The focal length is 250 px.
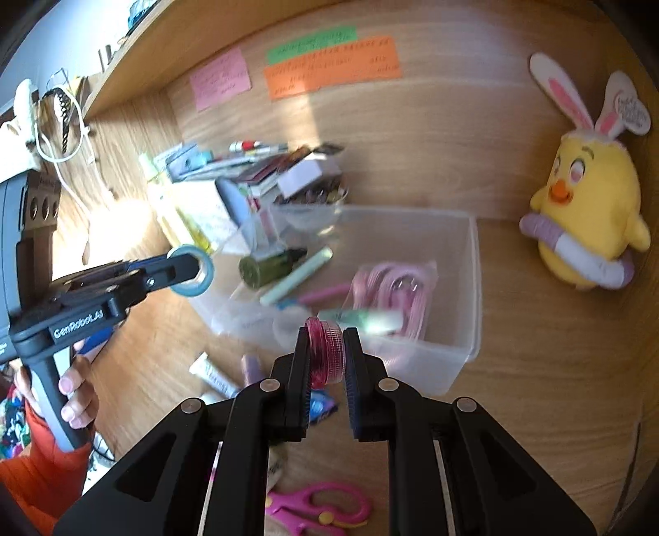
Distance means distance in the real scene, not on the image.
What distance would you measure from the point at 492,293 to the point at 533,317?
56 mm

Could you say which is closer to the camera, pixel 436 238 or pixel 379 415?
pixel 379 415

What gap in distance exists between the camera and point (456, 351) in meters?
0.12

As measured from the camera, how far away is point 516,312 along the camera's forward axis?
0.20 metres

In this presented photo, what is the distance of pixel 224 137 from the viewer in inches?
16.48

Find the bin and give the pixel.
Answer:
(470,289)

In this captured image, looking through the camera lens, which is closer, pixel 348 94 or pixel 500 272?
pixel 500 272

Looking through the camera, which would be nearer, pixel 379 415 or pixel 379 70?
pixel 379 415

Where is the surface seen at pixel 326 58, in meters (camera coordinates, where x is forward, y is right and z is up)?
(0.262, 0.004, 0.302)

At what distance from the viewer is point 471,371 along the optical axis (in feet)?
0.58

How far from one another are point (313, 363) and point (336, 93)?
35.4 cm

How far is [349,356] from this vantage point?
9.8 cm

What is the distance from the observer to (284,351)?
0.781 ft

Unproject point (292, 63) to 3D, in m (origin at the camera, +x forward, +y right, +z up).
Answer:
(0.283, -0.047, 0.315)

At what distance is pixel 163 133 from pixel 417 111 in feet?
1.61

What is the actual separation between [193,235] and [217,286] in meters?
0.18

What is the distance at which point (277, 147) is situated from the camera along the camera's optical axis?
0.37 metres

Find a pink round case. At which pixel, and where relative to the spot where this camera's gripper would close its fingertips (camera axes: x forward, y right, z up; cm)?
(325, 351), offset (-1.3, 0.0, 0.0)

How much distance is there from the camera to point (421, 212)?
240 millimetres
